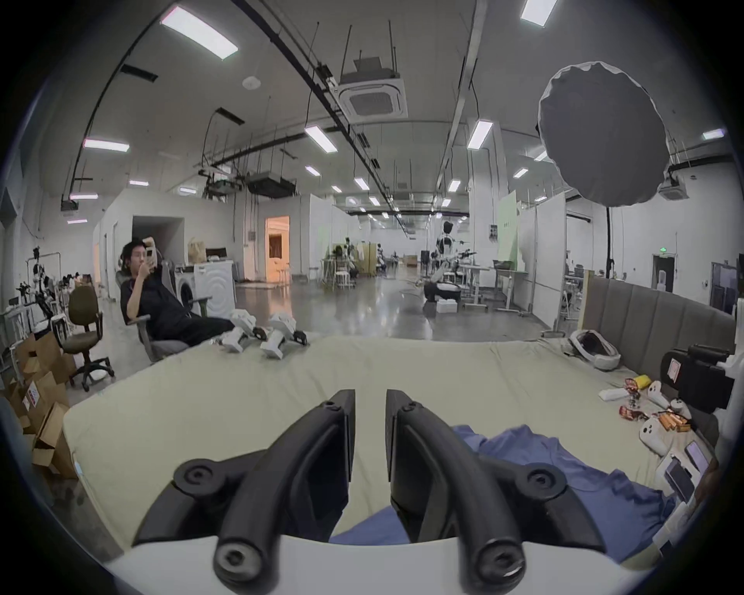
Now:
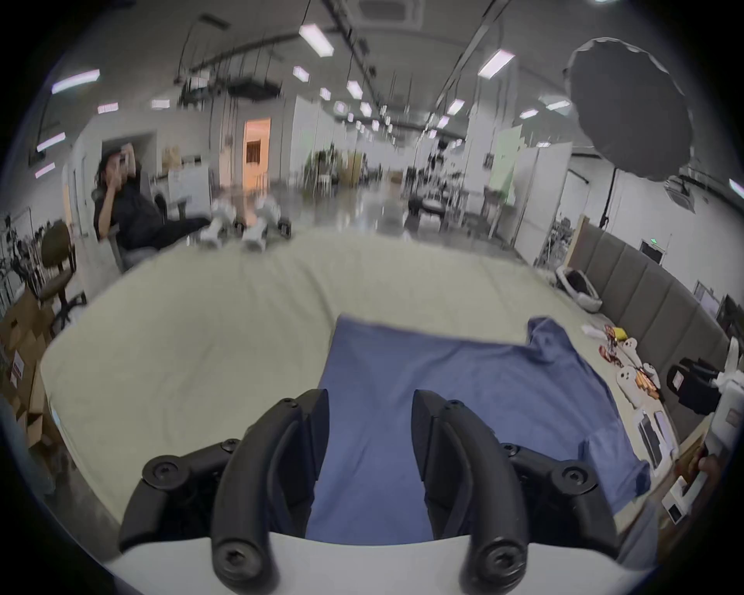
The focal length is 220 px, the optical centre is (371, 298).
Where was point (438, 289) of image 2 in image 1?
[443, 393]
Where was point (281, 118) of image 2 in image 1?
[298, 215]
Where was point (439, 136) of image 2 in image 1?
[445, 216]
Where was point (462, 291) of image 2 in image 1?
[468, 390]
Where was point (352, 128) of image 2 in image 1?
[365, 219]
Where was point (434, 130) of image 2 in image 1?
[439, 212]
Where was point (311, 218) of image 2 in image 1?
[333, 310]
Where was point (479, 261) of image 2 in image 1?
[489, 349]
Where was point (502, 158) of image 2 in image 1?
[505, 227]
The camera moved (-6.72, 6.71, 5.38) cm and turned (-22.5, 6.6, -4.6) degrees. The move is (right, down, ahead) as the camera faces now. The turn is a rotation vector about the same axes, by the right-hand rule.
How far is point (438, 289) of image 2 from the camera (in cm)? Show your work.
Same point in image 1: (443, 393)
Lens distortion: too large to triangulate
Estimated depth ≈ 62.1 cm
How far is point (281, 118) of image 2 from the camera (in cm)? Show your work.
Same point in image 1: (298, 215)
Lens distortion: too large to triangulate
Estimated depth ≈ 485.1 cm
